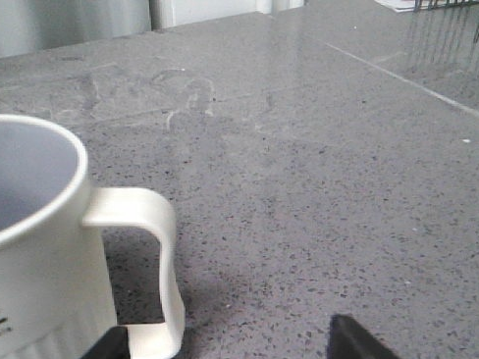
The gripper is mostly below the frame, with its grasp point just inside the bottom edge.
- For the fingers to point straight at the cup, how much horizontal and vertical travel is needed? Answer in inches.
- 2.5 inches to the left, 0.2 inches up
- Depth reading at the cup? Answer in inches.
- 5.4 inches
